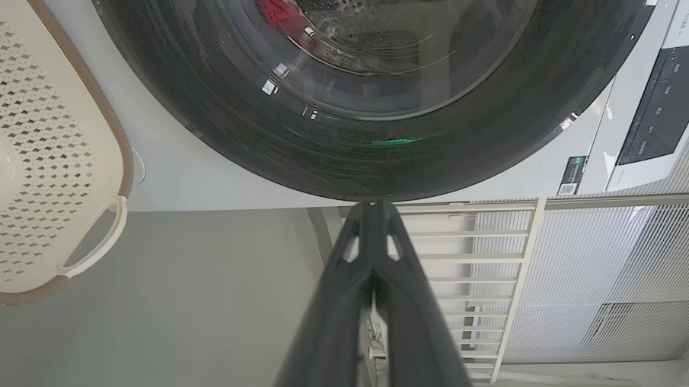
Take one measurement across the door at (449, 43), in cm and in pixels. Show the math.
True span ≈ 48.5 cm
Edges: (115, 43), (635, 43)
Apparent span = 635 - 115 = 520 px
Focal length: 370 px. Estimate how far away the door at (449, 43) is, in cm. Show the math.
Depth = focal length · true span / apparent span = 370 · 48.5 / 520 = 34.5 cm
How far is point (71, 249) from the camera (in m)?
0.387
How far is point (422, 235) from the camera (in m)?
1.914
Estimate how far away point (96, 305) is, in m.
0.569
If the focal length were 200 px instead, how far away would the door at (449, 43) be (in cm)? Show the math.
Depth = focal length · true span / apparent span = 200 · 48.5 / 520 = 18.7 cm
